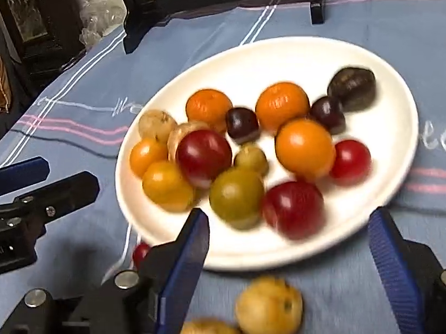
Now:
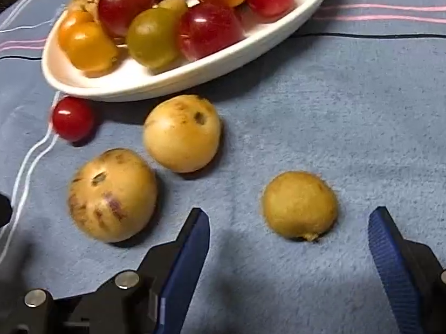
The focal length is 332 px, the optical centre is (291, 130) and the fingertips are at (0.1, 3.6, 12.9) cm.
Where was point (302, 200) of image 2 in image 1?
out of view
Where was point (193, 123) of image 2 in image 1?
[282, 311]
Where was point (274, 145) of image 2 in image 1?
[347, 325]
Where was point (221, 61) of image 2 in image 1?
[307, 254]
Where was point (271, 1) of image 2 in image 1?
[349, 171]
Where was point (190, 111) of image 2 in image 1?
[280, 302]
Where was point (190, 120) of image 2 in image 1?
[280, 310]
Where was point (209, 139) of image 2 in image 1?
[295, 324]
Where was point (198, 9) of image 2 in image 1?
[283, 190]
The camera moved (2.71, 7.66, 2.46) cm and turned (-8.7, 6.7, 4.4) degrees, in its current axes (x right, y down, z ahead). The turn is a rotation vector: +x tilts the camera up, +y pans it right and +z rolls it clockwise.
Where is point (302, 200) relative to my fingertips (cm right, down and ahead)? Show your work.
Same point in image 1: out of view, so can't triangulate
Depth ≈ 12.0 cm
Right of the camera = (x - centre x) · depth / focal length = (302 - 291) · 12.0 / 332 = 0.4 cm
Down from the camera = (y - centre y) · depth / focal length = (200 - 130) · 12.0 / 332 = 2.5 cm
From the fingertips = (right, down, depth) - fingertips = (0.4, 2.5, 12.0) - (0.1, 3.6, 12.9) = (0.3, -1.1, -0.9) cm
Between the fingers? maybe
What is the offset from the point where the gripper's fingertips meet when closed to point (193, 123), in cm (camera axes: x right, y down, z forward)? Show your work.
Same point in image 1: (282, 311)
Lens distortion: too large to triangulate
Depth ≈ 14.5 cm
Right of the camera = (x - centre x) · depth / focal length = (193 - 291) · 14.5 / 332 = -4.3 cm
Down from the camera = (y - centre y) · depth / focal length = (123 - 130) · 14.5 / 332 = -0.3 cm
From the fingertips = (right, down, depth) - fingertips = (-4.3, -0.3, 14.5) - (0.1, 3.6, 12.9) = (-4.4, -3.9, 1.6) cm
Between the fingers? no
